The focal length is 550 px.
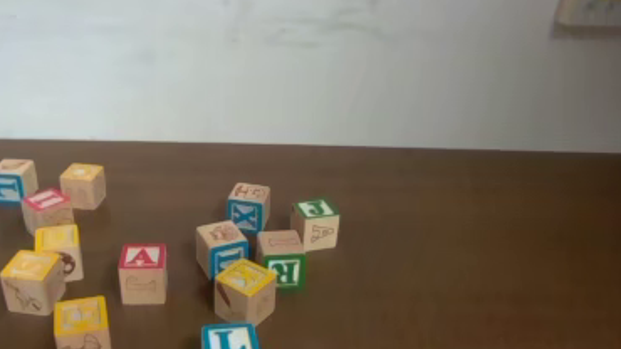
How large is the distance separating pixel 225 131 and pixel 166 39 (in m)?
0.12

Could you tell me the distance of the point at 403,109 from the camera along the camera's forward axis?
64.5 cm

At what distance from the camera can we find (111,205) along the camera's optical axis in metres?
0.48

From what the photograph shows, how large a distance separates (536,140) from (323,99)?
256 mm

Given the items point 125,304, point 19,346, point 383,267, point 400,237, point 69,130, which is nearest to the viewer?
point 19,346

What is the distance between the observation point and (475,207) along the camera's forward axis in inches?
21.25

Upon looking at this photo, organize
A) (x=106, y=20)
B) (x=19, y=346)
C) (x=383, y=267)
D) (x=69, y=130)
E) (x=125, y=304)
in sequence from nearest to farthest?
(x=19, y=346), (x=125, y=304), (x=383, y=267), (x=106, y=20), (x=69, y=130)

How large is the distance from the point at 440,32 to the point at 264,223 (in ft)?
0.99

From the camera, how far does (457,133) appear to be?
2.183 feet

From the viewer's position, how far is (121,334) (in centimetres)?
33.2

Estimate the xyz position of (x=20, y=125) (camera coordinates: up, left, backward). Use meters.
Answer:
(0.059, 0.334, -0.593)

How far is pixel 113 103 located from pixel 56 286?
0.986ft

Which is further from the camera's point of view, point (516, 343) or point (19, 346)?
point (516, 343)

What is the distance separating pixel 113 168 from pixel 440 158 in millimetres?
360

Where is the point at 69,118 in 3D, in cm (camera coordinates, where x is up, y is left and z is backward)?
(6.6, 27.6, -59.8)

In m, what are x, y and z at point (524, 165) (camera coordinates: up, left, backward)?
(0.009, -0.230, -0.636)

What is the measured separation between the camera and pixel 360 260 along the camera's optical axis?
0.44 meters

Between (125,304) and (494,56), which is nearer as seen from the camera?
(125,304)

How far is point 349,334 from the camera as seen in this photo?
358mm

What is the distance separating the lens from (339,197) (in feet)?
1.75

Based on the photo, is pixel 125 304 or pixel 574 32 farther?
pixel 574 32

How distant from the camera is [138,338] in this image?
0.33 m

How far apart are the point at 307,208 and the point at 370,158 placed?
19.7cm
